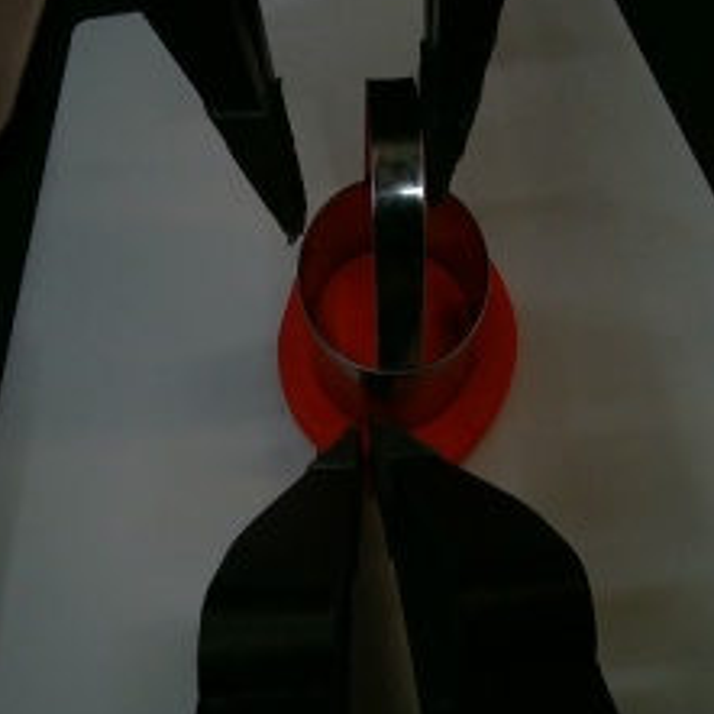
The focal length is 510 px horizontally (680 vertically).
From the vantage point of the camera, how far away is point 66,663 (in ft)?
0.448

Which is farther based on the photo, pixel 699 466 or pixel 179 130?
pixel 179 130

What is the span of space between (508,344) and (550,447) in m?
0.027

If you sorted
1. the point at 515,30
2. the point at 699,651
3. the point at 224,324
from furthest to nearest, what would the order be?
the point at 515,30, the point at 224,324, the point at 699,651

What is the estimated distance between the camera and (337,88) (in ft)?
0.756

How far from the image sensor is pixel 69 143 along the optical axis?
8.73 inches

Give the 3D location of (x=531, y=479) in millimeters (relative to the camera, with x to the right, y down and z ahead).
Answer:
(51, 27, 148)

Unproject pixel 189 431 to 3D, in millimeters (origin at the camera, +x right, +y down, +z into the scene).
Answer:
(-55, 18, 164)

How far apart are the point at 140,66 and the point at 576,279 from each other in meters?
0.210

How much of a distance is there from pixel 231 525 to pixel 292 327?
0.157ft

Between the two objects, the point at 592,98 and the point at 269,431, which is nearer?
the point at 269,431

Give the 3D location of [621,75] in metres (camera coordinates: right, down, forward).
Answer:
(0.121, -0.097, 0.230)

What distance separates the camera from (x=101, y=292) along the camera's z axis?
0.622ft

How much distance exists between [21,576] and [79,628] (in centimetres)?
2.4

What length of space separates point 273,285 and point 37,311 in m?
0.088

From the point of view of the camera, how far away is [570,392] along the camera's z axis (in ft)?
0.526

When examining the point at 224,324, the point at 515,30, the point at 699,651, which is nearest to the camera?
the point at 699,651

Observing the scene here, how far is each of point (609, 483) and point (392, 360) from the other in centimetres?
7.5

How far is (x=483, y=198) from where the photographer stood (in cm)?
20.2

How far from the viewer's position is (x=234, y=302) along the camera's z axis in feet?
0.607

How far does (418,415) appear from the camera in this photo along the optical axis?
0.452 ft

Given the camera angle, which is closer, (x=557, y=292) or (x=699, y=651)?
(x=699, y=651)

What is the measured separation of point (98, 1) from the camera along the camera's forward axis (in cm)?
26.8
